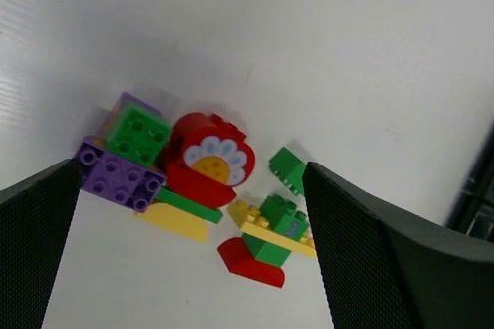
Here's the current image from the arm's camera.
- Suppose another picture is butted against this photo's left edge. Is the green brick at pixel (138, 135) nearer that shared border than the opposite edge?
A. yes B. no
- A
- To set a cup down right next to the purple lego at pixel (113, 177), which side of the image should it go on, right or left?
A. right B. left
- B
